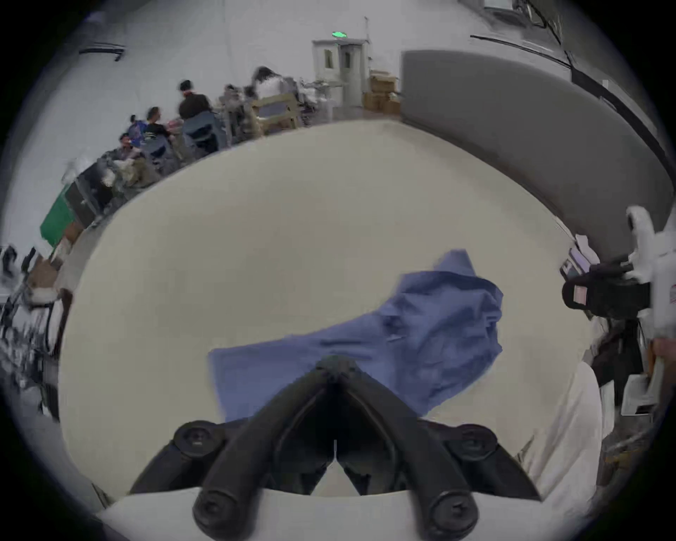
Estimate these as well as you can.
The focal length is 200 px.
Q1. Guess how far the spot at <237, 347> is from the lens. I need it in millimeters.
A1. 252

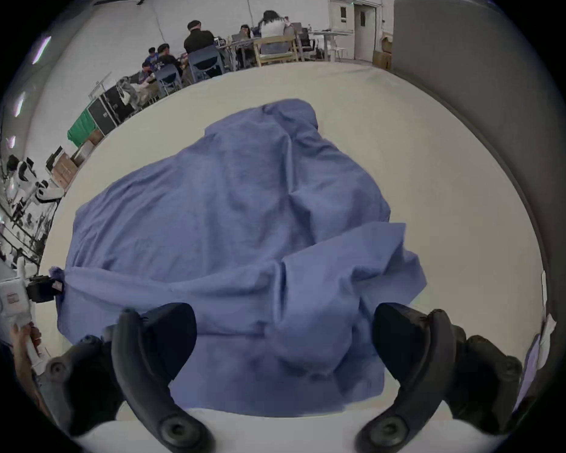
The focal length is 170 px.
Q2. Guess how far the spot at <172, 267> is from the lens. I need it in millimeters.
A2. 171

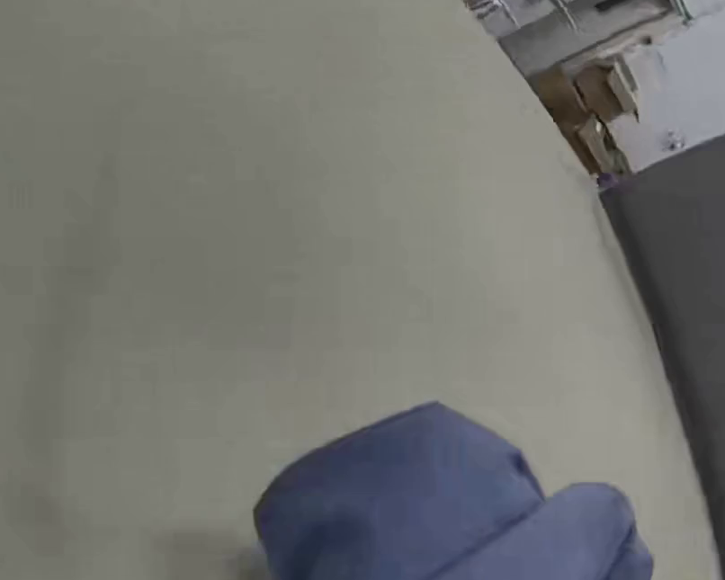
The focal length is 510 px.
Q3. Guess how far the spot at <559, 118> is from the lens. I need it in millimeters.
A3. 5370

